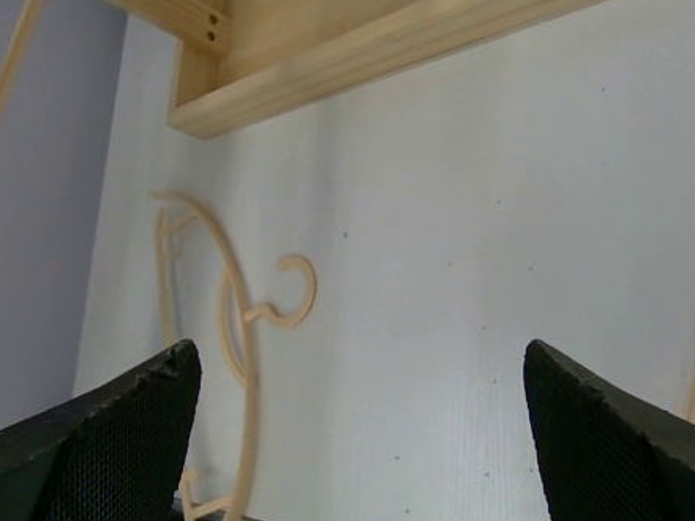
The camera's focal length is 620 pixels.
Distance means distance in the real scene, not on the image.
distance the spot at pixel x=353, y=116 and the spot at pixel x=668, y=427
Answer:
48.5 cm
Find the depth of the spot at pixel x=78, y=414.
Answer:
9.9 cm
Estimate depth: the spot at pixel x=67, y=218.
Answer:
90.3 cm
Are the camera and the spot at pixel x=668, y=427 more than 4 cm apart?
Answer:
Yes
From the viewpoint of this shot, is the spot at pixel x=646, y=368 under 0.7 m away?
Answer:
Yes
